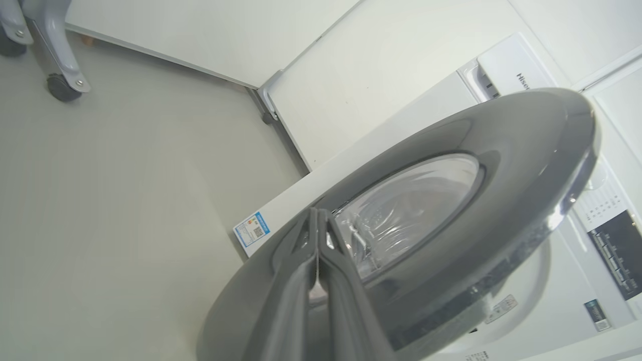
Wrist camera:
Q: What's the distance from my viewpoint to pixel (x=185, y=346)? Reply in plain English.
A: It's roughly 46.3 cm from the lens.
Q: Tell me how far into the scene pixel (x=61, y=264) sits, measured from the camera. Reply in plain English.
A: 37.8 cm from the camera.
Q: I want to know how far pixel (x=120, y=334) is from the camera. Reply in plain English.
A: Maybe 39.3 cm.
